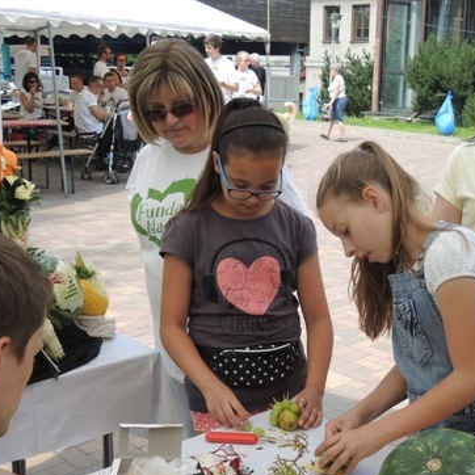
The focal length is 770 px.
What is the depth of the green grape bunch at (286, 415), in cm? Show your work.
Endpoints: (286, 399), (286, 431)
True span ≈ 9.8 cm
Span in pixels = 431 - 399 = 32 px
Depth = focal length * true span / span in pixels = 770 * 9.8 / 32 = 235.8 cm
